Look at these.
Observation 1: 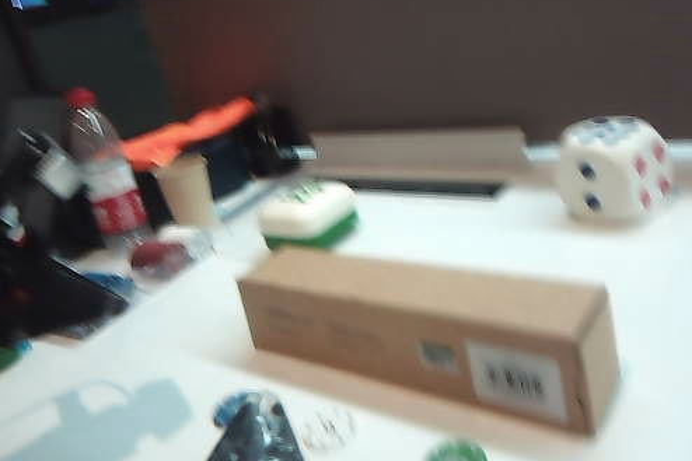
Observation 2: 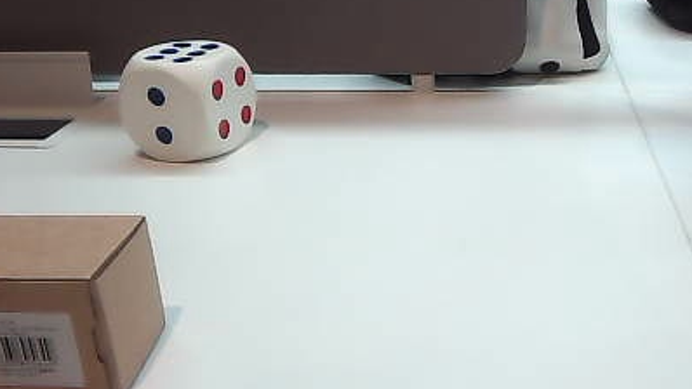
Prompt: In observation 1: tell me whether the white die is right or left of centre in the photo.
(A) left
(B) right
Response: B

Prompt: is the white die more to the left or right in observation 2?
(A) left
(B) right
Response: A

